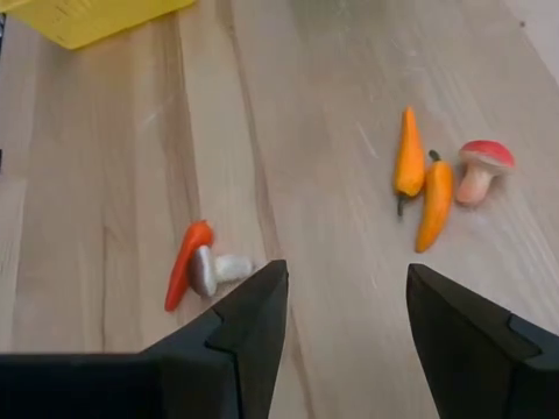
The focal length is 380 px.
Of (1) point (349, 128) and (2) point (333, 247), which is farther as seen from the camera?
(1) point (349, 128)

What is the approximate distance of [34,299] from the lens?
0.27 metres

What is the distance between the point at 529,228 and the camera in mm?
186

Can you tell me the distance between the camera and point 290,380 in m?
0.20

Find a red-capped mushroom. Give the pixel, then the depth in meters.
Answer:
(482, 164), 0.187 meters

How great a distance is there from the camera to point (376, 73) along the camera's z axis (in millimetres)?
251

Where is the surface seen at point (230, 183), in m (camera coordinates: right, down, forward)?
(-0.032, -0.017, 0.253)

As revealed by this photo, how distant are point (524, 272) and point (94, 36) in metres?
0.37

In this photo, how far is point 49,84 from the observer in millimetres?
348

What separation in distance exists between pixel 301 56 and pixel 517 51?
144 millimetres

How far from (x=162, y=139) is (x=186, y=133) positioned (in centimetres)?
2.0

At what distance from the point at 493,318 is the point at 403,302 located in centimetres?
13.0

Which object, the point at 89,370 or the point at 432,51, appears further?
the point at 432,51

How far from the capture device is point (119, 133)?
300 mm

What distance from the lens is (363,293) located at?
0.659 ft

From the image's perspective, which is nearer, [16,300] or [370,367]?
[370,367]

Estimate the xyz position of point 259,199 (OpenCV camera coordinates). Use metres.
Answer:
(-0.012, -0.006, 0.242)

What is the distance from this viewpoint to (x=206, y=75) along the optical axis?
0.972 feet

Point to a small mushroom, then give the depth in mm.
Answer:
[195, 270], 226 mm
